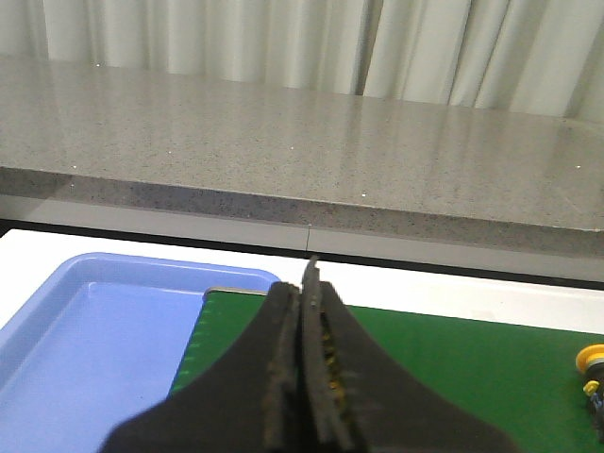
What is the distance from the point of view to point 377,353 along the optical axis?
0.08 metres

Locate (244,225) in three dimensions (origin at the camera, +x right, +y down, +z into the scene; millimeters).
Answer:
(-81, 27, 650)

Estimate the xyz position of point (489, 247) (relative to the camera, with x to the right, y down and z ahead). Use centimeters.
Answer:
(25.7, 5.8, 64.0)

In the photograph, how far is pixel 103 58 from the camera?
1.17 meters

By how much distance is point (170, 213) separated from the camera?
0.64 m

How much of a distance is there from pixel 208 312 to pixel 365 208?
0.27m

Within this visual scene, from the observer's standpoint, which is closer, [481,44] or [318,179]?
[318,179]

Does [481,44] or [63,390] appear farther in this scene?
[481,44]

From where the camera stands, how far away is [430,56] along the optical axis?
1.13 metres

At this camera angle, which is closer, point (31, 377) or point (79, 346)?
point (31, 377)

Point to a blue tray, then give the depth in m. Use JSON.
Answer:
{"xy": [84, 349], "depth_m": 0.468}

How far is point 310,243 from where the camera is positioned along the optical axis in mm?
661

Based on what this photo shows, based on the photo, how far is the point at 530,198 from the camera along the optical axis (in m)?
0.69

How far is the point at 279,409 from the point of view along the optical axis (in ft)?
0.22

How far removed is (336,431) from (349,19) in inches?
45.27

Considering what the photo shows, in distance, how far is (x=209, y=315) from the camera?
434 millimetres

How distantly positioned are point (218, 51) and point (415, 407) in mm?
1190
